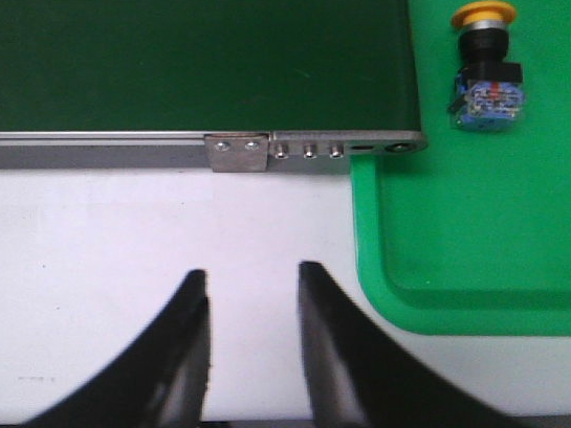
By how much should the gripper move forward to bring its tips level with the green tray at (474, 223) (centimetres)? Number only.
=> 18.5
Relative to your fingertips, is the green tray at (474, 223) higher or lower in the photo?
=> higher
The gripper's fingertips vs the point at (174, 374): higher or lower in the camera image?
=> higher
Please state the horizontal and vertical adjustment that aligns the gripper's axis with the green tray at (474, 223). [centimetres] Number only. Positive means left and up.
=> [-13.1, -7.3]
